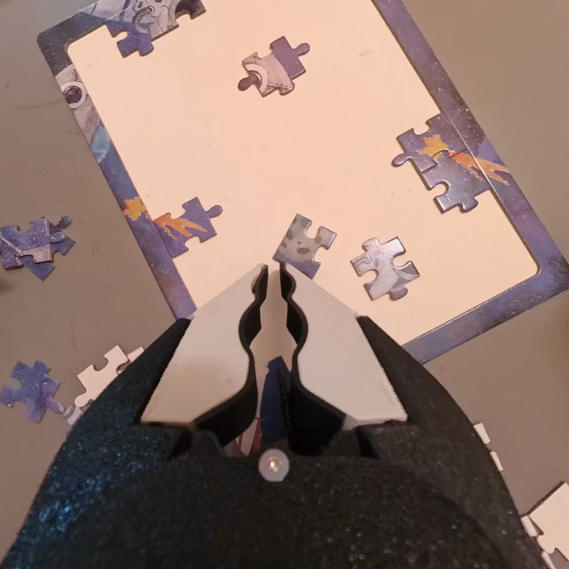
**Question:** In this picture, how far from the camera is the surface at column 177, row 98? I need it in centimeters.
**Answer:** 17.6 cm from the camera.

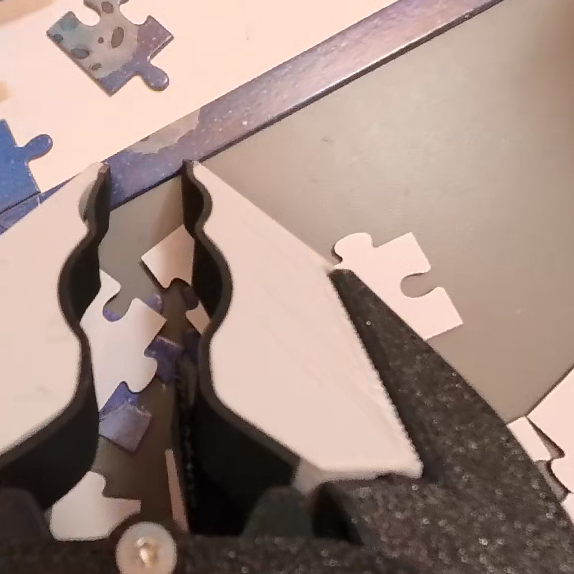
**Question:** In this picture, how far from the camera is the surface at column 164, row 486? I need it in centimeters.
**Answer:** 14.3 cm from the camera.

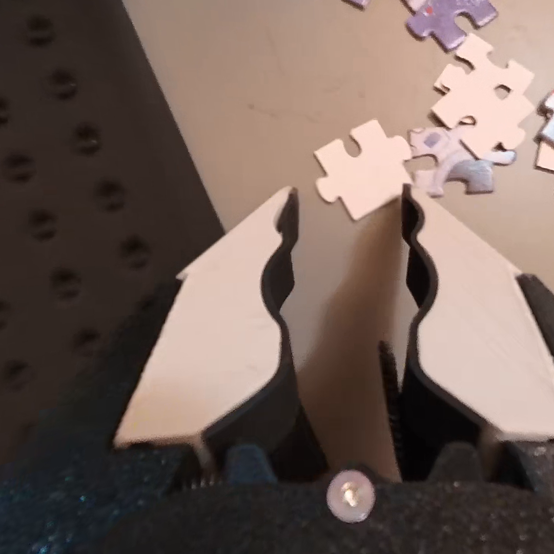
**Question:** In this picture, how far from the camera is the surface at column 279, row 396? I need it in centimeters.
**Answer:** 7.5 cm from the camera.

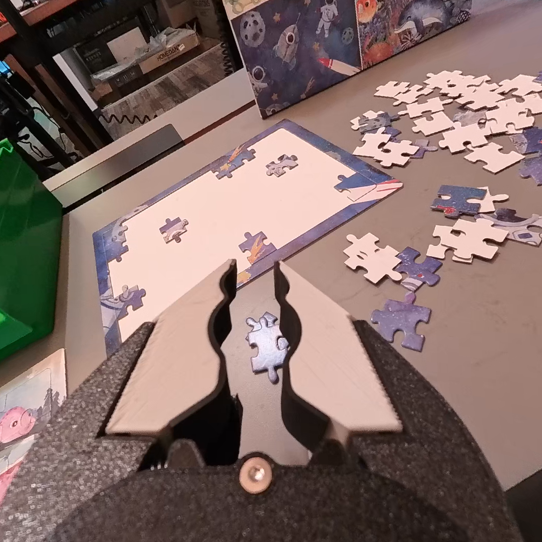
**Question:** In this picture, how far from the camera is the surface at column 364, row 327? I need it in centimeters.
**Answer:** 9.2 cm from the camera.

